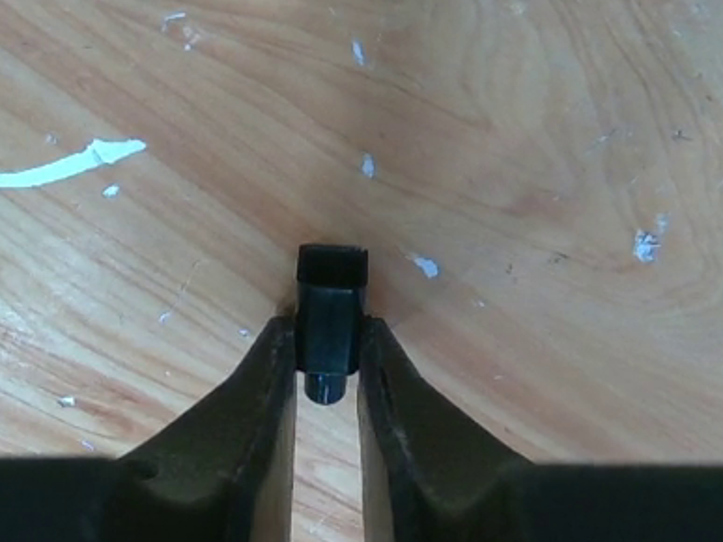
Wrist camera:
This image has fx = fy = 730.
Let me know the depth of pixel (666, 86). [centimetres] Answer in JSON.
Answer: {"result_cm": 12.2}
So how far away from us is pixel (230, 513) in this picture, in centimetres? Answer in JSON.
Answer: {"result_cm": 4.9}
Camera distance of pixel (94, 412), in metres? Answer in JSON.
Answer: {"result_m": 0.165}
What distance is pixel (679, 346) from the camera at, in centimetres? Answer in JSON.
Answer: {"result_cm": 16.4}
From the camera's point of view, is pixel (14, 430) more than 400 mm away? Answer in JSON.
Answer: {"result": false}
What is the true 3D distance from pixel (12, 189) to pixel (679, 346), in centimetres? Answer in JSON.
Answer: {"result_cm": 14.1}
